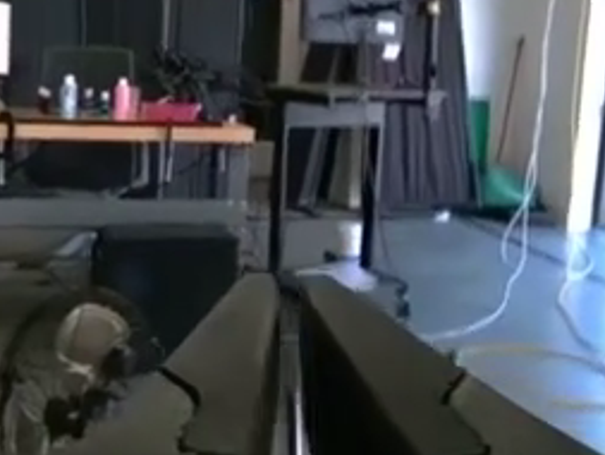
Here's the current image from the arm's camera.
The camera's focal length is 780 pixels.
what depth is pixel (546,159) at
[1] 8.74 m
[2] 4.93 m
2
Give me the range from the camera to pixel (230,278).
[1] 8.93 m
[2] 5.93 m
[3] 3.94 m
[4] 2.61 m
4
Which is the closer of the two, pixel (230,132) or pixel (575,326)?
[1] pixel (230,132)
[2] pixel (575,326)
1
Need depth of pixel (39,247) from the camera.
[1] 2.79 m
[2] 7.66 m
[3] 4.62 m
1
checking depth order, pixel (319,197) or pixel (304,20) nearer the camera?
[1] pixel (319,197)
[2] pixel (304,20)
2
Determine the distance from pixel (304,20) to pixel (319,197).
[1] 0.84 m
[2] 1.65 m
1
